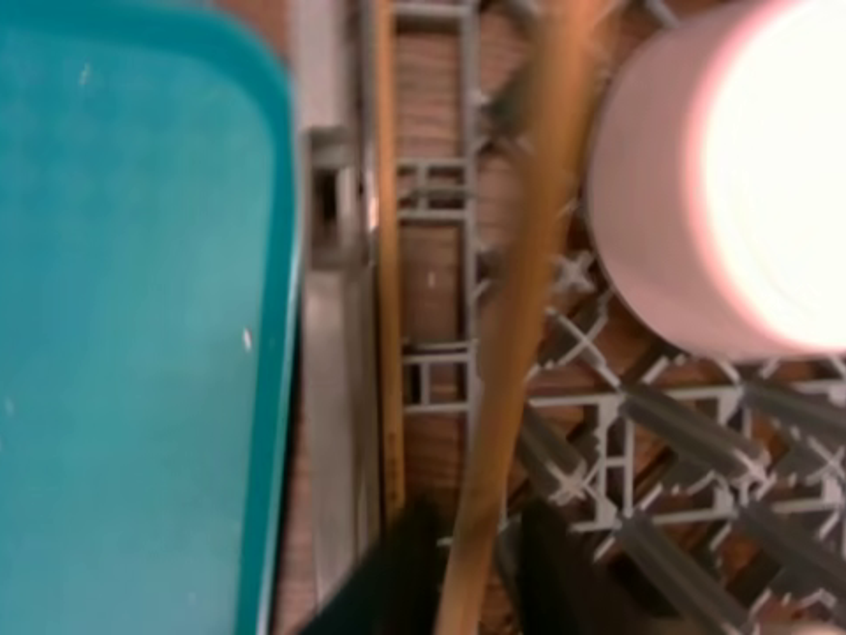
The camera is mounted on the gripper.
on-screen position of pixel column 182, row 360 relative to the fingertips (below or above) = Above
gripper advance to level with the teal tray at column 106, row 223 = 0.125 meters
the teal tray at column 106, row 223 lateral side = Left
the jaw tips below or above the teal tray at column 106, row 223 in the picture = Below
